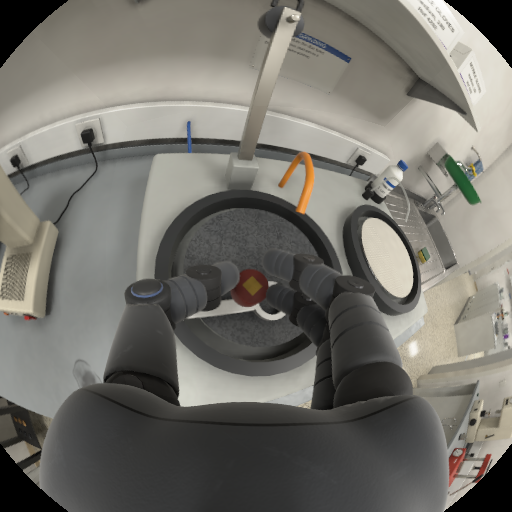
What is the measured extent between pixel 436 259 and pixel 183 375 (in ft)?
4.482

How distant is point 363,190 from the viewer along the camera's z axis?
0.483 metres

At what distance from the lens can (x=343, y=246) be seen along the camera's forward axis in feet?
1.144

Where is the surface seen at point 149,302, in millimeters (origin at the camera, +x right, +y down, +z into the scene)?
(-51, 22, 80)

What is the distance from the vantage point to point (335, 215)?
0.382m

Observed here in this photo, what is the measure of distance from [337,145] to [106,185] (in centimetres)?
76.9

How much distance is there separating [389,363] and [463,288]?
640.9 centimetres

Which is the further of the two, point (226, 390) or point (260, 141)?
point (260, 141)

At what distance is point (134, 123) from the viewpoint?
354 mm

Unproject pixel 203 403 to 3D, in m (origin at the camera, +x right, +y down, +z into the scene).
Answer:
(-0.063, 0.177, 0.175)

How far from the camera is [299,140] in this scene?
21.32 inches

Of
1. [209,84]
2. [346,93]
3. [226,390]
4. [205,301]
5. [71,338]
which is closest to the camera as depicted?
[205,301]

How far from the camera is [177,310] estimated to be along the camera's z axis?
0.095 metres

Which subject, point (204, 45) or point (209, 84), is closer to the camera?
point (204, 45)

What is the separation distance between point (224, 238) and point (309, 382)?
236 mm

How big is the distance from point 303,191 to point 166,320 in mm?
210

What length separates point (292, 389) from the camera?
212mm

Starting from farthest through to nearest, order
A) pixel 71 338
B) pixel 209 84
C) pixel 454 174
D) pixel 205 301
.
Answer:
1. pixel 454 174
2. pixel 209 84
3. pixel 71 338
4. pixel 205 301

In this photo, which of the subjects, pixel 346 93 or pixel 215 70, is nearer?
pixel 215 70

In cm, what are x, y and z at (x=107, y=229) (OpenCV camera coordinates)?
(-35.5, -6.3, 35.8)

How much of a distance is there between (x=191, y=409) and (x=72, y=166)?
785mm

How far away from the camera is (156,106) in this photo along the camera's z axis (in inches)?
13.21

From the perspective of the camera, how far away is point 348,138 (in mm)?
555
